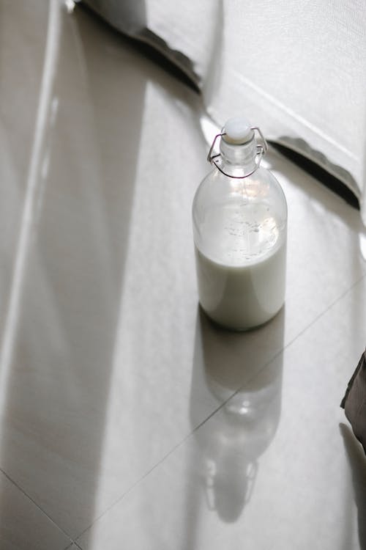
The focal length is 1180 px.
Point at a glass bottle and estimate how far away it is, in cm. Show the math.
Location: (239, 232)
Edge pixels: (238, 116), (242, 329)
Span in the image = sqrt((242 - 238)**2 + (329 - 116)**2) = 213 px
Real span ~ 22.3 cm
Depth = focal length * real span / span in the image = 1180 * 22.3 / 213 = 123.5 cm
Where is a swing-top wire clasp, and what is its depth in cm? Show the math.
Location: (258, 155)
Edge pixels: (208, 160), (267, 147)
Span in the image = sqrt((267 - 208)**2 + (160 - 147)**2) = 60 px
Real span ~ 6.2 cm
Depth = focal length * real span / span in the image = 1180 * 6.2 / 60 = 121.9 cm
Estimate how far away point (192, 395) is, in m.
1.30
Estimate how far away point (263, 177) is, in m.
1.22
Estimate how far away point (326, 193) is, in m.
1.44
